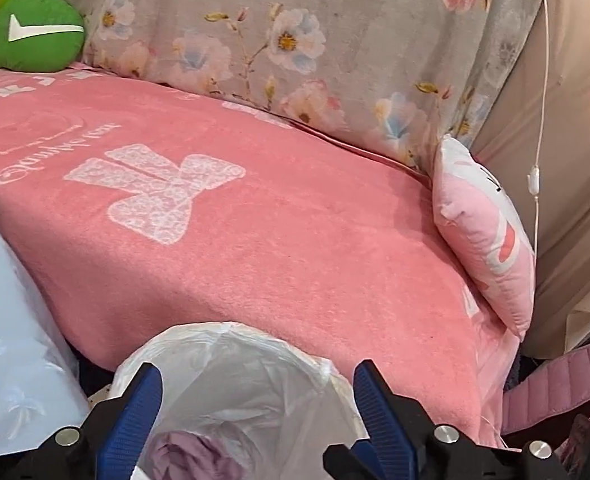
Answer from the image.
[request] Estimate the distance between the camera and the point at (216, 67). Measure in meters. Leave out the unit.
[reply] 0.868
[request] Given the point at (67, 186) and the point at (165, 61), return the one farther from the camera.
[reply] point at (165, 61)
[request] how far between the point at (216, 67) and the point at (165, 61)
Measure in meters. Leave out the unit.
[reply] 0.169
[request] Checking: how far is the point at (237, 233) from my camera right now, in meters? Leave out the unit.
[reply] 0.455
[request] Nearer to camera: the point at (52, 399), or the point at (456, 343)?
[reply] point at (52, 399)
